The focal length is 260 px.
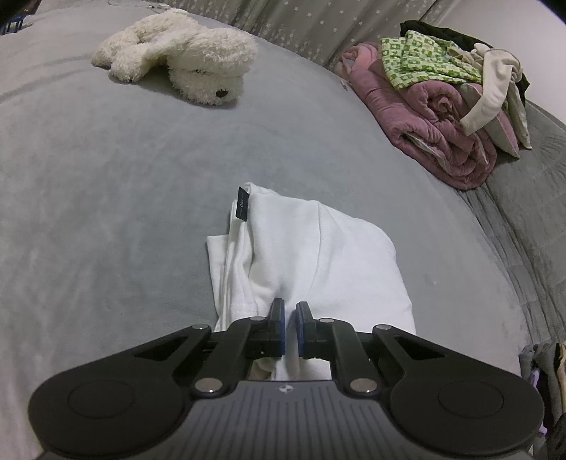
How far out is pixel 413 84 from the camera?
678 millimetres

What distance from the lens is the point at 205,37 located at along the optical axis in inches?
10.08

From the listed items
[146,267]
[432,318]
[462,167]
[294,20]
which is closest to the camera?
[146,267]

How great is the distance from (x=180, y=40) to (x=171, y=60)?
1.47 inches

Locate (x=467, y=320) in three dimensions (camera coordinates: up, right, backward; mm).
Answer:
(-129, 307, -353)

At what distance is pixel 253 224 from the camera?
17.1 centimetres

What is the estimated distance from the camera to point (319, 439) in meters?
0.042

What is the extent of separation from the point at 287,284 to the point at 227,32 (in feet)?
1.140

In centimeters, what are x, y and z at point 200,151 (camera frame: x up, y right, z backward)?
(10.0, -9.1, -25.9)

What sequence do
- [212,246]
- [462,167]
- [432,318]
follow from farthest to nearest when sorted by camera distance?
[462,167] → [432,318] → [212,246]

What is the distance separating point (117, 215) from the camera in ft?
0.551

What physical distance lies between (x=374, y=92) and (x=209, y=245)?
0.974 metres

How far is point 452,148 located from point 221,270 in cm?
96.1

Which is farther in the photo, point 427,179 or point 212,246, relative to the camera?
point 427,179

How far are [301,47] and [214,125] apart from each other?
2113 mm

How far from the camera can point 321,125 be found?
495 mm

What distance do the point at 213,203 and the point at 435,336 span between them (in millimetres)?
304

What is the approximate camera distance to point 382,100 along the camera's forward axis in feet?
2.642

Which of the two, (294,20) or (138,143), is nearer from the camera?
(138,143)

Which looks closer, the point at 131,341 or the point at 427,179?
the point at 131,341

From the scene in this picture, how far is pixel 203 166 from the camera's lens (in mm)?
248

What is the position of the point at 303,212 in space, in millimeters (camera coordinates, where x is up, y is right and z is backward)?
(25, 14, -208)

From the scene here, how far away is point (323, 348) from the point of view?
0.319ft
